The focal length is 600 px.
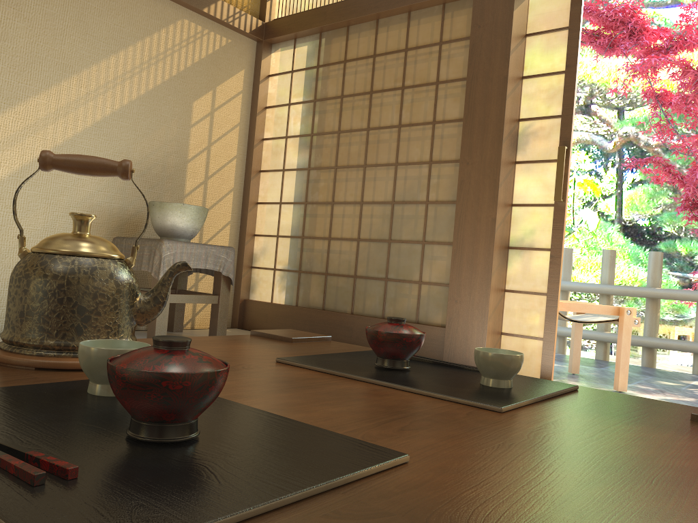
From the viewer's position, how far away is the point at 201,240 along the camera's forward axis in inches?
173

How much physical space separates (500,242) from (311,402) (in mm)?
2861

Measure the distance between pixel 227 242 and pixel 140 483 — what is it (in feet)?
14.0

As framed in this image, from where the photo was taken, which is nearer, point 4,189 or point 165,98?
point 4,189

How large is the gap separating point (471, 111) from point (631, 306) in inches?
247

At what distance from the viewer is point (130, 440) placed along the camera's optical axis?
1.61 ft

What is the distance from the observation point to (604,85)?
350 inches

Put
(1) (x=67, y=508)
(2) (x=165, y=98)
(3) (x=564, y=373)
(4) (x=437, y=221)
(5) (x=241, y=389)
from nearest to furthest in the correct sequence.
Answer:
(1) (x=67, y=508) → (5) (x=241, y=389) → (4) (x=437, y=221) → (2) (x=165, y=98) → (3) (x=564, y=373)

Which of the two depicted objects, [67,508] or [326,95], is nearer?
[67,508]

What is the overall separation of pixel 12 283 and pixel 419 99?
333cm

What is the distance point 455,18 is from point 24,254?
341cm

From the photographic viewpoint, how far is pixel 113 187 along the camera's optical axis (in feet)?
12.6

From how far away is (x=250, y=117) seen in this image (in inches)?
184

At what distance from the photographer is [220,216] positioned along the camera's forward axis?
4516 millimetres

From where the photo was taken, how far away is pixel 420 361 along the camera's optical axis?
43.5 inches

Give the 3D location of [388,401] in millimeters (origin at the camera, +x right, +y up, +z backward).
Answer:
(50, -177, -765)

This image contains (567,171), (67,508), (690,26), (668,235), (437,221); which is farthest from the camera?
(668,235)

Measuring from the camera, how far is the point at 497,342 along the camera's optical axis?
11.4ft

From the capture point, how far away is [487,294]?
3365mm

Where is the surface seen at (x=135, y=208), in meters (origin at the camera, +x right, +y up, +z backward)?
(-1.40, 0.35, -3.96)

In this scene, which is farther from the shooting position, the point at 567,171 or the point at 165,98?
the point at 165,98

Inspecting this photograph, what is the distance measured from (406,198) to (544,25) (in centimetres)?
128

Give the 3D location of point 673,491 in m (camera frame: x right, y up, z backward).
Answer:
(0.27, -0.19, -0.50)
